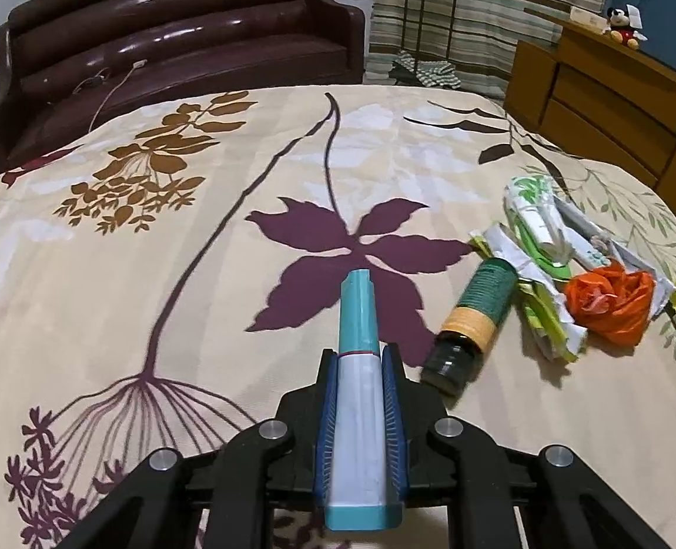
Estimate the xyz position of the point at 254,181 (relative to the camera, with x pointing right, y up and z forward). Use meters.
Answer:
(-0.059, 0.064, 0.242)

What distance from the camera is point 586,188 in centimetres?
25.3

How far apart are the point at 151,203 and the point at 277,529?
218 millimetres

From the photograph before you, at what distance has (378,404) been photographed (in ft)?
0.308

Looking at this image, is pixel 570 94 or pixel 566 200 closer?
pixel 566 200

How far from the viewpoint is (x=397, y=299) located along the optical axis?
175 millimetres

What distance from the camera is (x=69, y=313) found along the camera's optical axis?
0.162 metres

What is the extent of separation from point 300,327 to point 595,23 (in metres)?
1.805

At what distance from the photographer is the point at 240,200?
227 millimetres

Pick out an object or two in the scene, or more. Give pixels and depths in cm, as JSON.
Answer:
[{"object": "teal cap", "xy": [359, 316], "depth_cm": 12.0}, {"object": "flowered bedspread", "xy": [119, 287], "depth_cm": 17.6}, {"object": "dark brown sofa", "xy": [178, 34], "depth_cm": 142.4}]

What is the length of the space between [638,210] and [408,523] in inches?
12.40

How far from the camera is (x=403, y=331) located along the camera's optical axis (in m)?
0.163

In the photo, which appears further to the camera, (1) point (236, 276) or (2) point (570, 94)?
(2) point (570, 94)

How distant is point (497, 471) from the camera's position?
61mm

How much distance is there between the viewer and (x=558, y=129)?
4.419 ft

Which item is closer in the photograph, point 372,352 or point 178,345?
point 372,352

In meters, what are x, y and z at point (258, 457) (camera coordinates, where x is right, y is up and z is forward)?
(-0.017, -0.039, 0.069)

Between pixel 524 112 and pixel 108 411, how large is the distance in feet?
6.447
